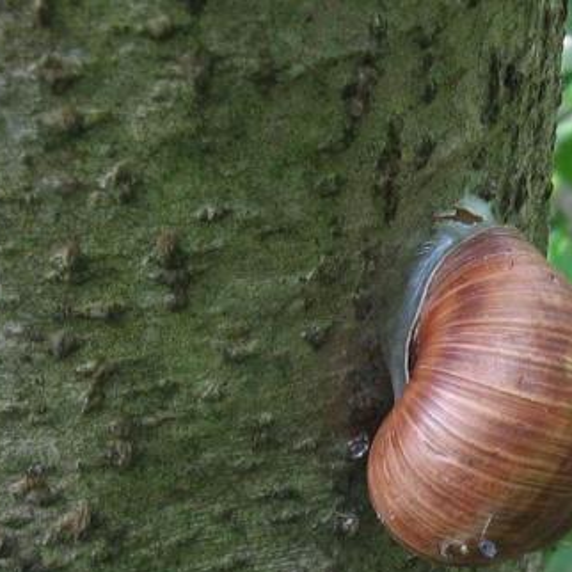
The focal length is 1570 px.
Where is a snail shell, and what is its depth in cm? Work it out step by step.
Location: (492, 407)
Endpoints: (468, 564), (514, 230)
Size in the image = √((514 − 468)² + (564 − 230)²) = 337 px
Physical size ≈ 4.0 cm
Depth = focal length × physical size / size in the image = 1570 × 4.0 / 337 = 18.6 cm
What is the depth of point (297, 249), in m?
0.180
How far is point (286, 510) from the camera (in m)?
0.193
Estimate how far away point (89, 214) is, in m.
0.169
